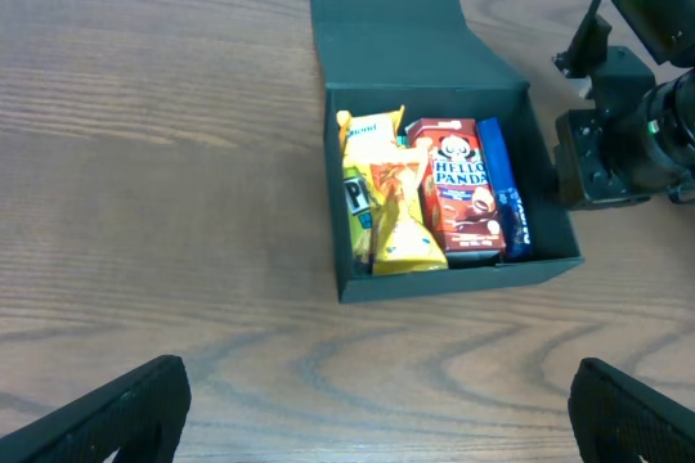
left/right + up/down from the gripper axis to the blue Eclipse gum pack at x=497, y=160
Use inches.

4.7 in right and 1.7 in down

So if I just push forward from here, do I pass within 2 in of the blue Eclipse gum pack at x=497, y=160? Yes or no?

No

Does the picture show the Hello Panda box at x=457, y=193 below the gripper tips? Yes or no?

No

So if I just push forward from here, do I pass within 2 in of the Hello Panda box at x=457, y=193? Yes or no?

No

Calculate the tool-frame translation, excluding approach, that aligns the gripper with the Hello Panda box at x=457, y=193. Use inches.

2.9 in right and 2.6 in down

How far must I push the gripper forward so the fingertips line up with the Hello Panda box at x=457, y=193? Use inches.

11.5 in

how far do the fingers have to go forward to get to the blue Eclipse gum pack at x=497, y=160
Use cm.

32.8 cm

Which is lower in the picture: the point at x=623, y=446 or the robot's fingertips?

The point at x=623, y=446

